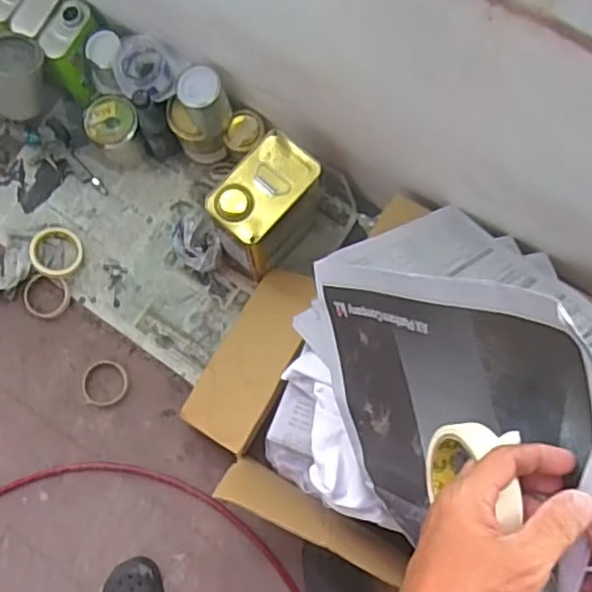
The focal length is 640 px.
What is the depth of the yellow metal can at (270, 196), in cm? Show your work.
Edge pixels: (310, 154), (230, 239)
Real span ≈ 19.9 cm
Span in the image = sqrt((310 - 230)^2 + (239 - 154)^2) = 117 px
Depth = focal length * real span / span in the image = 640 * 19.9 / 117 = 108.9 cm
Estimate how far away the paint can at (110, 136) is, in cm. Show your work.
Edge pixels: (116, 95), (116, 168)
Real span ≈ 13.9 cm
Span in the image = 168 - 95 = 73 px
Depth = focal length * real span / span in the image = 640 * 13.9 / 73 = 121.9 cm
